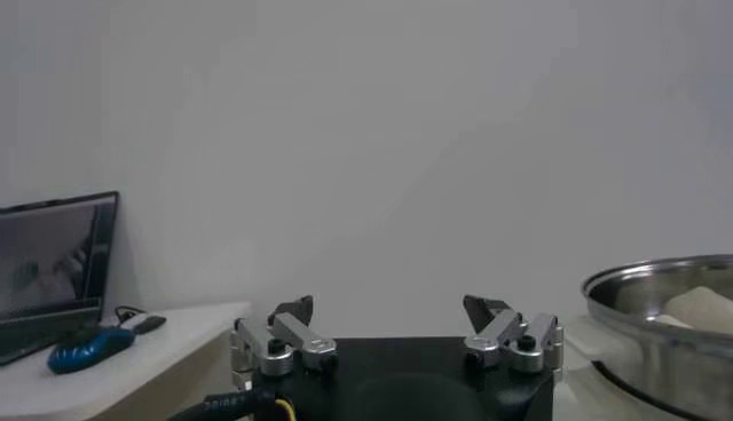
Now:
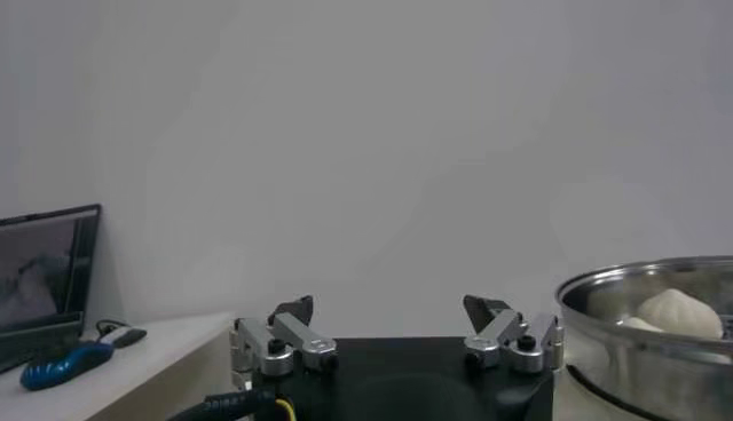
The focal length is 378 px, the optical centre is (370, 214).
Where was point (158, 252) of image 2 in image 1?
[175, 240]
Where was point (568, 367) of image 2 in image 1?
[595, 364]
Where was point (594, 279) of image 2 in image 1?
[622, 275]
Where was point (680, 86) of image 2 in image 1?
[711, 79]
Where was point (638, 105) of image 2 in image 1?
[665, 98]
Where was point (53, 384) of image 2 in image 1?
[79, 368]
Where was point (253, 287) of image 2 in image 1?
[270, 277]
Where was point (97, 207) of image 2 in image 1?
[115, 194]
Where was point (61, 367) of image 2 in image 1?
[86, 352]
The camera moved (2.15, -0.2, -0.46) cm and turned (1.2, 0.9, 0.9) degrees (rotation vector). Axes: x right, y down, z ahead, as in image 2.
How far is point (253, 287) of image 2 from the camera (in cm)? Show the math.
In image 1: (270, 277)
Lens distortion: small
Without the rotation = (270, 277) rotated by (-1.2, -0.9, -0.9) degrees = (264, 287)
Parallax in x = 264 - 253 = 11 px
Pixels from centre = 264 - 370 = -106 px
Depth = (focal length × move right - pixels from centre × move ahead) / parallax = (378 × 2.15 - (-106) × (-0.46)) / 11 = (812.7 - 48.76) / 11 = 763.94 / 11 = 69.4 cm
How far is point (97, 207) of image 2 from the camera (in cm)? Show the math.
In image 1: (115, 194)
Lens distortion: small
Without the rotation = (115, 194) rotated by (-1.2, -0.9, -0.9) degrees = (106, 206)
Parallax in x = 106 - 97 = 9 px, too small to triangulate
Estimated depth ≈ 70.0 cm
